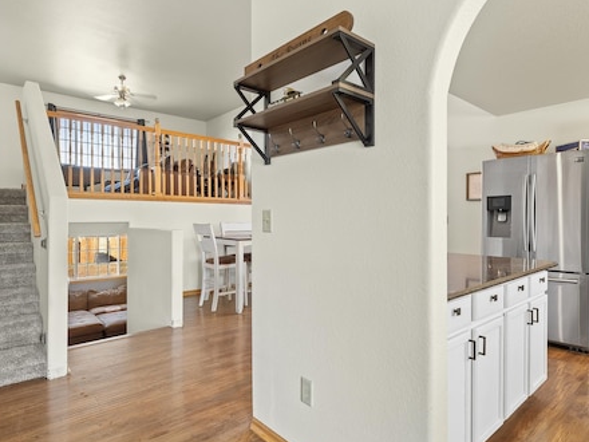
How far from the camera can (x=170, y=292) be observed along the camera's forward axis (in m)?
4.18

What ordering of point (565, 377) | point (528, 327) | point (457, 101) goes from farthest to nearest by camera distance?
point (457, 101) > point (565, 377) > point (528, 327)

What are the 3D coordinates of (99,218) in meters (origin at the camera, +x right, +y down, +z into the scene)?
(-2.55, -0.02, 5.12)

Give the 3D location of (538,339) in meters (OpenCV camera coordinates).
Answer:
(1.61, 0.78, 2.51)

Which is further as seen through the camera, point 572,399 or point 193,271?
point 193,271

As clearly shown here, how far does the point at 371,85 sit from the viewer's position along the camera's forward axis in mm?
1495

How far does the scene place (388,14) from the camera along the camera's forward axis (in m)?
1.45

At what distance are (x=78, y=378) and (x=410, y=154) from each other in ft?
9.38

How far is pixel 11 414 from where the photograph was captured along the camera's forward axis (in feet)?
7.67

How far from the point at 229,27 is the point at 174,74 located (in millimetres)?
1801

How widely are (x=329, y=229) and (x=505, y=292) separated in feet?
3.58

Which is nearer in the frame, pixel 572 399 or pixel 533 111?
pixel 572 399

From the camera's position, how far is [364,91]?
1445mm

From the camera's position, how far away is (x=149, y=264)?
4.70 metres

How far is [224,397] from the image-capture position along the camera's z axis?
2557 mm

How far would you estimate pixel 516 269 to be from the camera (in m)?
2.28

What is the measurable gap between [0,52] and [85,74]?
99 cm

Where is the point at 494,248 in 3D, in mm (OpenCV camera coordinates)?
(2137, 295, 4089)

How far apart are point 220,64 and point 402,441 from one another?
209 inches

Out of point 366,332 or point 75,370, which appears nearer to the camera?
point 366,332

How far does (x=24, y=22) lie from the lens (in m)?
4.25

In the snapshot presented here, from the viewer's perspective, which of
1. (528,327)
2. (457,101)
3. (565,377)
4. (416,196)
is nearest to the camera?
(416,196)

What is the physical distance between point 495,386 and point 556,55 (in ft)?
8.86
